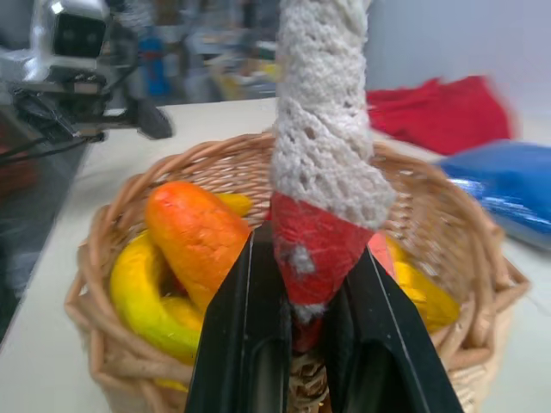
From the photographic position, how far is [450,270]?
200 millimetres

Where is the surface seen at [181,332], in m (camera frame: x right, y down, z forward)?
(-0.037, 0.052, 0.140)

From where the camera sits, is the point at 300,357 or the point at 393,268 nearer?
the point at 300,357

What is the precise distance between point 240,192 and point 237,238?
10.6 centimetres

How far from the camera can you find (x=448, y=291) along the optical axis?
0.192 m

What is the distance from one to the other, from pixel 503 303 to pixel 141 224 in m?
0.181

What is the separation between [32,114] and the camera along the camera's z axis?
0.792ft

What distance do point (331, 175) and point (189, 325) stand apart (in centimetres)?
11.6

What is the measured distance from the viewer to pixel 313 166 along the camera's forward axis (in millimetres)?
57

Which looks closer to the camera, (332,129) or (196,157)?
(332,129)

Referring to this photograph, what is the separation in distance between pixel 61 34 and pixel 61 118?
0.191ft

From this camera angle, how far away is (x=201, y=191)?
0.184 metres

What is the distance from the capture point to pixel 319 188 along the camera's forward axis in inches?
2.22

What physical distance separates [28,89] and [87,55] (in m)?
0.049

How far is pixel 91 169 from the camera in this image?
0.439 metres

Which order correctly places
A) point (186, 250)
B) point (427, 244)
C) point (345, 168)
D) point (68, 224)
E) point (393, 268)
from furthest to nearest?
1. point (68, 224)
2. point (427, 244)
3. point (186, 250)
4. point (393, 268)
5. point (345, 168)

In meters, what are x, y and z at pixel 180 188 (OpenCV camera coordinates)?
(-0.048, -0.009, 0.181)

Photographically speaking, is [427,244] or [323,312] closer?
[323,312]

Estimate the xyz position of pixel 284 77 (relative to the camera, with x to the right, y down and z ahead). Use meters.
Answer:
(0.002, -0.023, 0.062)

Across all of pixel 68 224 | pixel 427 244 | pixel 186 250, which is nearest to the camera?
pixel 186 250

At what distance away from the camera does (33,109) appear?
0.241 metres

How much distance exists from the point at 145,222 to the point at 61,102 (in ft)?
0.469

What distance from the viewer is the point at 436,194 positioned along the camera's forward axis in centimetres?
22.5
